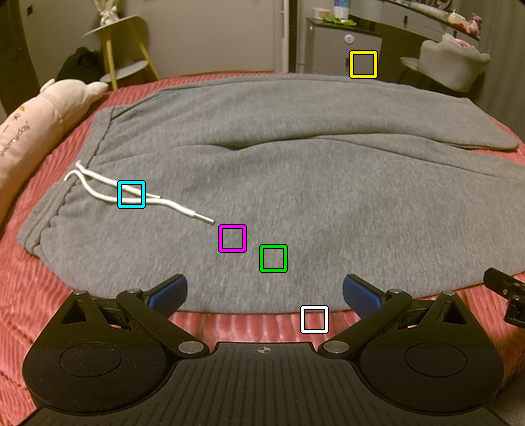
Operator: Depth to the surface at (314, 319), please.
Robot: 19.9 centimeters.
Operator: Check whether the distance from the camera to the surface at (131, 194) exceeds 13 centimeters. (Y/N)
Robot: Y.
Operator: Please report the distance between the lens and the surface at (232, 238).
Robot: 24.3 centimeters.
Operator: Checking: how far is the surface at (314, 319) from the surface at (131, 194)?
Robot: 25.2 centimeters.
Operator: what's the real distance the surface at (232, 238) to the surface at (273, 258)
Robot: 4.6 centimeters.
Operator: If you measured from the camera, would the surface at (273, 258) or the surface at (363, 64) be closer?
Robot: The surface at (273, 258).
